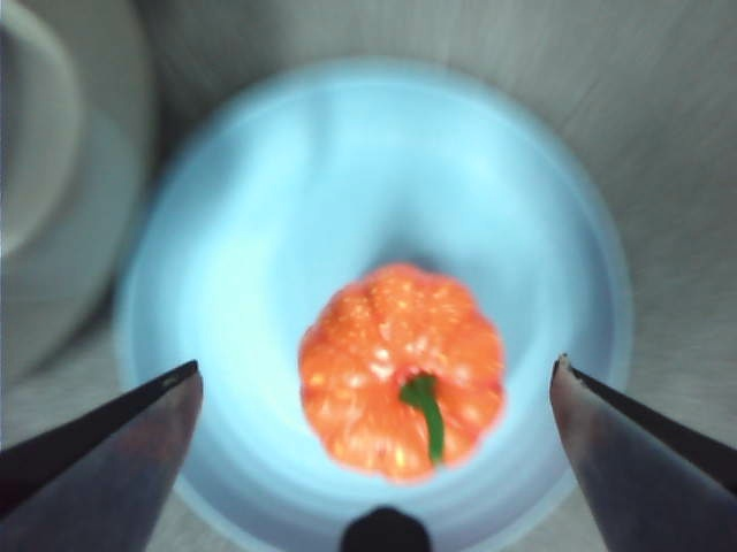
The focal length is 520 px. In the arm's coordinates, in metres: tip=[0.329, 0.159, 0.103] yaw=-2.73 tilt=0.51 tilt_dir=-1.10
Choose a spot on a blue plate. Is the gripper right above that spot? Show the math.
Blue plate: at (347, 167)
Where the gripper would land: (379, 367)
Gap right in the picture ≈ -0.017 m
Gap up in the picture ≈ 0.087 m
Picture right, in the arm's axes = (cos(yaw), sin(yaw)) = (cos(-2.73), sin(-2.73)) = (-0.916, -0.400)
Picture up, in the arm's axes = (-sin(yaw), cos(yaw)) = (0.400, -0.916)
Move = gap right · picture right + gap up · picture up = -0.017 · (-0.916, -0.400) + 0.087 · (0.400, -0.916) = (0.050, -0.073) m
New position = tip + move = (0.329, 0.159) + (0.050, -0.073) = (0.379, 0.086) m
Distance to move = √(0.050² + (-0.073)²) = 0.088 m
Lined up (within 0.02 m)? 0.088 ≥ 0.02, so no
